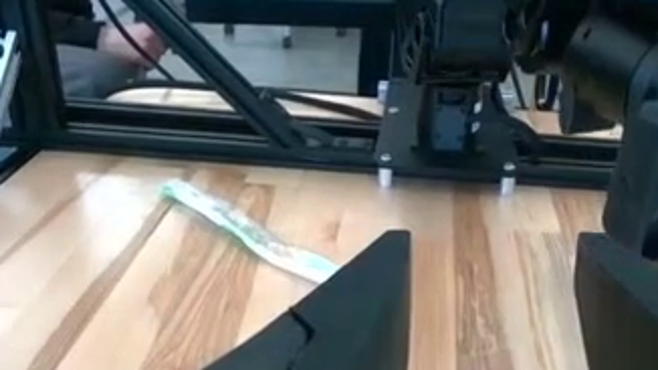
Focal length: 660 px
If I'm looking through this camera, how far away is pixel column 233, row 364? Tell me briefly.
Pixel column 233, row 364 sits 0.066 metres from the camera.
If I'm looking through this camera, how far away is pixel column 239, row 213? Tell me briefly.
Pixel column 239, row 213 sits 0.531 metres from the camera.
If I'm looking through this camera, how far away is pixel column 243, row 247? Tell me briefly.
Pixel column 243, row 247 sits 0.491 metres from the camera.
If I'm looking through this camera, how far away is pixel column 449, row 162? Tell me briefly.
Pixel column 449, row 162 sits 0.563 metres from the camera.
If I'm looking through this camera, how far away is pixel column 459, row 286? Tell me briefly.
Pixel column 459, row 286 sits 0.448 metres from the camera.
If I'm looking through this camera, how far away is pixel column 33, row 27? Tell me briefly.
Pixel column 33, row 27 sits 0.571 metres from the camera.
